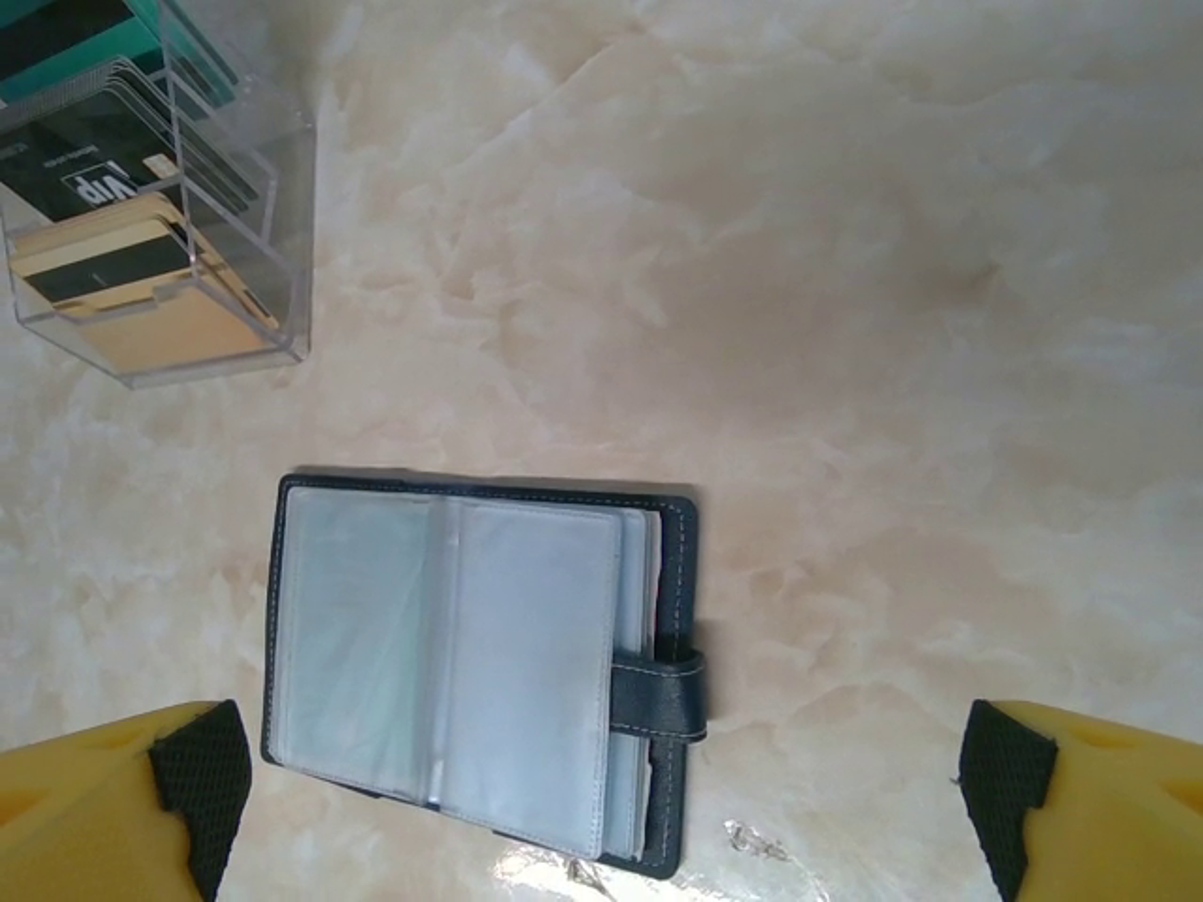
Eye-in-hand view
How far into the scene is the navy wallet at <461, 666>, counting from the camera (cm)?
approximately 22.4 cm
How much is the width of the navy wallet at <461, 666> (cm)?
approximately 10.2 cm
